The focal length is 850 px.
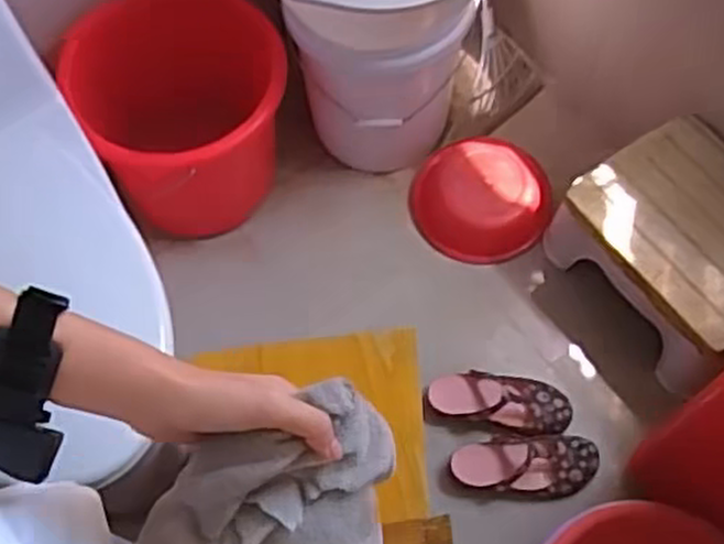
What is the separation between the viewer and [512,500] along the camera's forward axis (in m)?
1.349

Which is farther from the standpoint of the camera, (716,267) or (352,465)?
(716,267)

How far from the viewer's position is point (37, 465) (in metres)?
0.445

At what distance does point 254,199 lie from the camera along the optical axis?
1.620 meters

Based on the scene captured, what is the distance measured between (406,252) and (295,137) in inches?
11.74

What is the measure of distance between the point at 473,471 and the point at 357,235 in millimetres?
518

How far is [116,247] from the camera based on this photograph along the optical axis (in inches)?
47.28

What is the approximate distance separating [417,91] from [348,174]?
0.244m

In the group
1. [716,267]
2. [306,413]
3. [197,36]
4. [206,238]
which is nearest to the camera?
[306,413]

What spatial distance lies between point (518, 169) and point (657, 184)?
23.8cm

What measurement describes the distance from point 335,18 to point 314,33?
0.168ft

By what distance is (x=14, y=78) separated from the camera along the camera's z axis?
1139 mm

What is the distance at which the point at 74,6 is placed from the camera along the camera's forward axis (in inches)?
57.43

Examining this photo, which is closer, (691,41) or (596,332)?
(596,332)

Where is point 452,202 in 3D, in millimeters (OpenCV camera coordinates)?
(163, -123, 1558)

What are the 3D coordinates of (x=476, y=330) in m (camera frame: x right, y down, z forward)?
(0.210, 0.111, 1.563)

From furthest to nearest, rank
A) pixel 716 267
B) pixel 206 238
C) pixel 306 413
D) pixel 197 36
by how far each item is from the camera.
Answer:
pixel 206 238 > pixel 197 36 > pixel 716 267 > pixel 306 413

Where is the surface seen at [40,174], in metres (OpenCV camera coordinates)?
(-0.442, -0.131, 1.169)

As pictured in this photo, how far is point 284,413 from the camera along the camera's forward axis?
0.453m

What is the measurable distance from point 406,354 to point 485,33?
2.469ft

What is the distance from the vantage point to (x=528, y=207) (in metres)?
1.523

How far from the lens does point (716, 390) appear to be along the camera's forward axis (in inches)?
43.71

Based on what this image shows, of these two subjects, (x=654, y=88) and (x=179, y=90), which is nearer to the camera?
(x=179, y=90)
